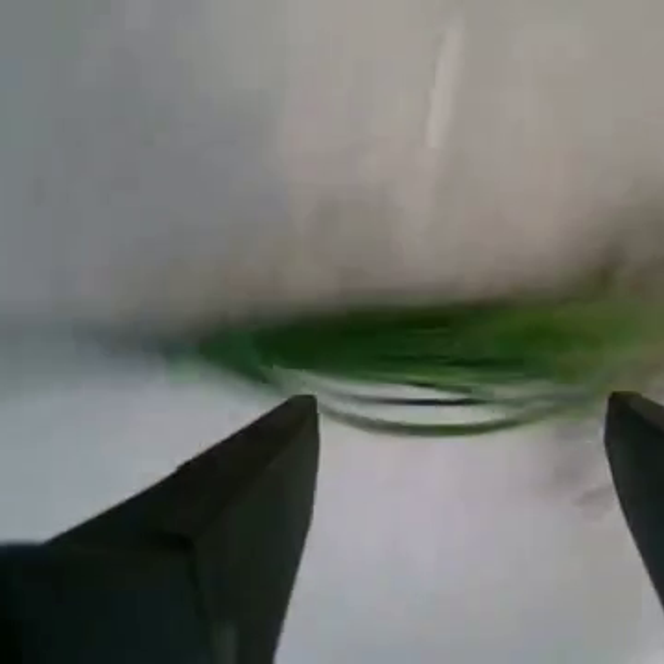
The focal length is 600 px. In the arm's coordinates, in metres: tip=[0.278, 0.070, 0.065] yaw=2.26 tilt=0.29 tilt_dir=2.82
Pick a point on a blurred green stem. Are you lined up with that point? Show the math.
Blurred green stem: pixel (425, 351)
Spot straight below the gripper: (378, 340)
Gap right in the image ~ 0.015 m
Gap up in the image ~ -0.004 m
Image right, in the arm's axes = (cos(yaw), sin(yaw)) = (cos(2.26), sin(2.26)) = (-0.636, 0.772)
Image up, in the arm's axes = (-sin(yaw), cos(yaw)) = (-0.772, -0.636)
Move = gap right * image right + gap up * image up = 0.015 * (-0.636, 0.772) + (-0.004) * (-0.772, -0.636) = (-0.006, 0.014) m
New position = tip + move = (0.278, 0.070) + (-0.006, 0.014) = (0.272, 0.084) m
Length of the move = sqrt((-0.006)**2 + 0.014**2) = 0.015 m
Lined up (within 0.02 m)? 0.015 < 0.02, so yes
